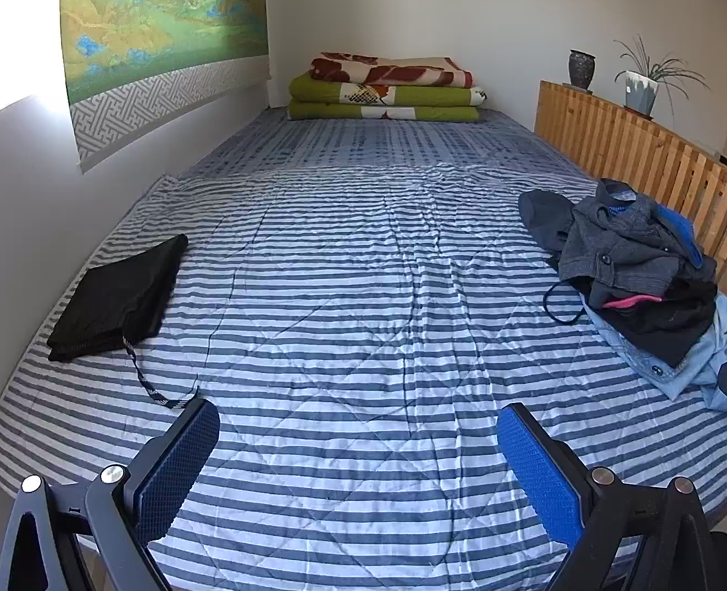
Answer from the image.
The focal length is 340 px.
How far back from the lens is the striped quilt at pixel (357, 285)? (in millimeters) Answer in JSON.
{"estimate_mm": 499}
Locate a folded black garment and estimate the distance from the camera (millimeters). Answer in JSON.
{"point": [118, 299], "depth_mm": 445}
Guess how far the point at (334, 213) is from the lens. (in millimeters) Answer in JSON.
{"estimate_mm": 671}
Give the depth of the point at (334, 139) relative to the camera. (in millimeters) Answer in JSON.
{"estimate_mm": 1165}
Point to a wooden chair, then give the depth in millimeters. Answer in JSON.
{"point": null, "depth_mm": null}
